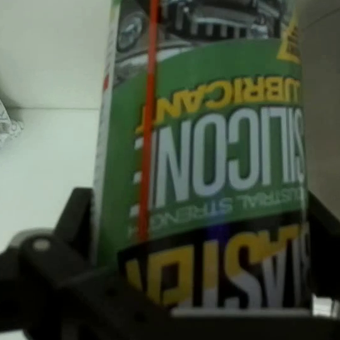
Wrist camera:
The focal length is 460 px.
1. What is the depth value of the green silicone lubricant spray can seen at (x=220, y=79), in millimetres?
Approx. 127 millimetres.
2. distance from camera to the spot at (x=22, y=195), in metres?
Approx. 0.44 metres.
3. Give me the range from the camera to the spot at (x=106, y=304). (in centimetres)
Approx. 9 centimetres.
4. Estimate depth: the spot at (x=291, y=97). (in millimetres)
Approx. 136 millimetres.
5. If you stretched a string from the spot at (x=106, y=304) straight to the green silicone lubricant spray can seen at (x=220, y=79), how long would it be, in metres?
Approx. 0.07 metres.
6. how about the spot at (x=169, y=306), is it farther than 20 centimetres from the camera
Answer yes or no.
No.
